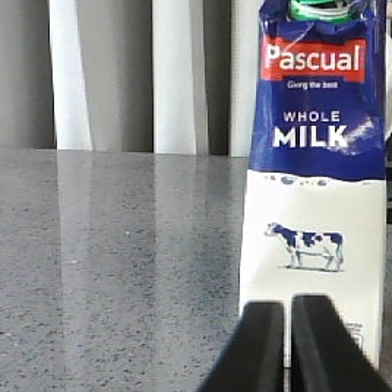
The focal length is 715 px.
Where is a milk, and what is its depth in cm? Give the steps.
Pixel: (315, 177)
Endpoints: (249, 164), (385, 171)
Apparent span = √((385 − 249)² + (171 − 164)²) = 136 px
Real span ≈ 6.4 cm
Depth = focal length × real span ÷ apparent span = 715 × 6.4 ÷ 136 = 33.6 cm
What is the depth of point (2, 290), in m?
0.45
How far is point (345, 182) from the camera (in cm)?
33.6
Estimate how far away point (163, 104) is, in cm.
75.8
